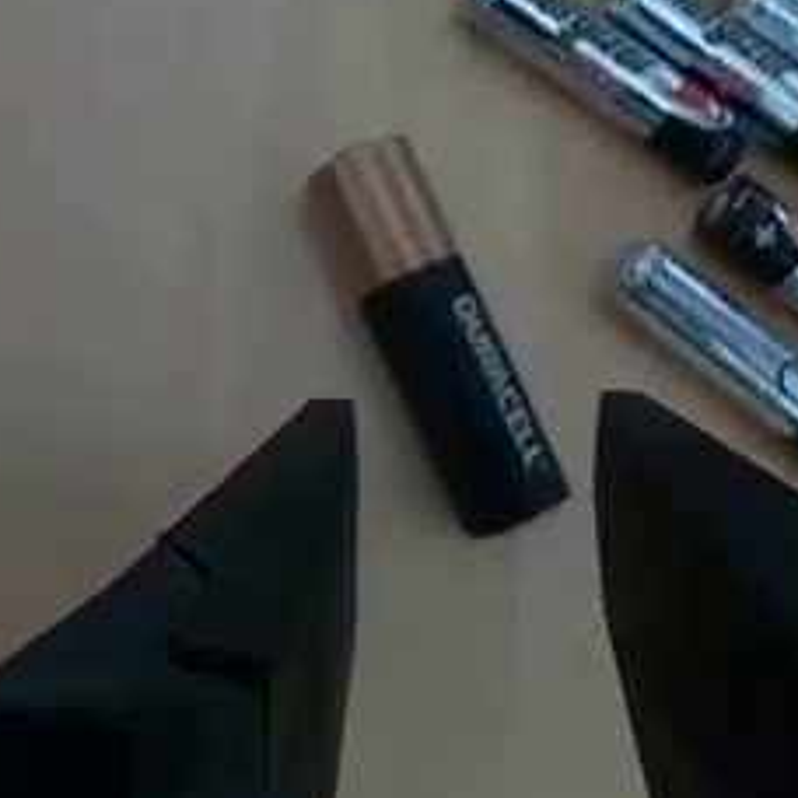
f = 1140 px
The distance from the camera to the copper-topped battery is 5 inches.
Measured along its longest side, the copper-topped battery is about 2 inches.
